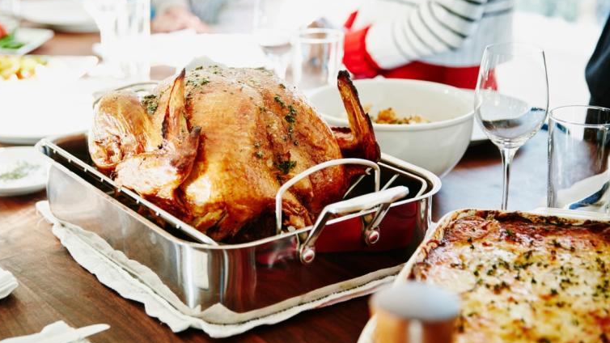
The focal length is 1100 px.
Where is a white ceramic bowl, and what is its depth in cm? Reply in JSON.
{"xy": [405, 103], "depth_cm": 156.7}
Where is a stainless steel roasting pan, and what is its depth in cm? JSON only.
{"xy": [253, 260], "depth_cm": 107.6}
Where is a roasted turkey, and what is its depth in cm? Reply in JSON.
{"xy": [229, 148], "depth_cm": 118.6}
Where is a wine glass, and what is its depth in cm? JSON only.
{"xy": [510, 99], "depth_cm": 127.7}
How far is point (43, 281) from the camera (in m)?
1.220
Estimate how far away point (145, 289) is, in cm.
118.2
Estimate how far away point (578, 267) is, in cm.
104.1
